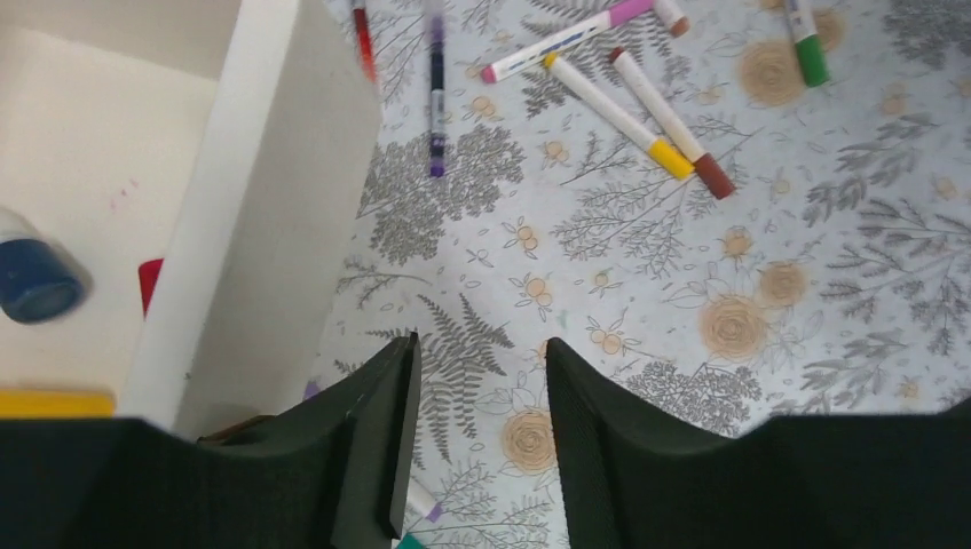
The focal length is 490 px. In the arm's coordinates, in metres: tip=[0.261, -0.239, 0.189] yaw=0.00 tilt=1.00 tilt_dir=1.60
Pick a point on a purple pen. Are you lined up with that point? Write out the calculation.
Purple pen: at (440, 145)
Spot straight below the gripper: (495, 341)
Error right in the picture ≈ -0.037 m
Error up in the picture ≈ 0.131 m
Picture right, in the arm's axes = (cos(yaw), sin(yaw)) = (cos(0.00), sin(0.00)) = (1.000, 0.000)
Picture up, in the arm's axes = (-sin(yaw), cos(yaw)) = (0.000, 1.000)
Move = error right × picture right + error up × picture up = -0.037 × (1.000, 0.000) + 0.131 × (0.000, 1.000) = (-0.037, 0.131) m
Goal = tip + move = (0.261, -0.239) + (-0.037, 0.131) = (0.224, -0.108) m
Distance to move = √((-0.037)² + 0.131²) = 0.136 m
Lined up (within 0.02 m)? 0.136 ≥ 0.02, so no
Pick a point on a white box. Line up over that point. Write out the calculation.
White box: at (190, 111)
Spot straight below the gripper: (495, 341)
Error right in the picture ≈ -0.107 m
Error up in the picture ≈ 0.084 m
Picture right, in the arm's axes = (cos(yaw), sin(yaw)) = (cos(0.00), sin(0.00)) = (1.000, 0.000)
Picture up, in the arm's axes = (-sin(yaw), cos(yaw)) = (0.000, 1.000)
Move = error right × picture right + error up × picture up = -0.107 × (1.000, 0.000) + 0.084 × (0.000, 1.000) = (-0.107, 0.084) m
Goal = tip + move = (0.261, -0.239) + (-0.107, 0.084) = (0.154, -0.155) m
Distance to move = √((-0.107)² + 0.084²) = 0.136 m
Lined up to begin with (within 0.02 m)? 0.136 ≥ 0.02, so no
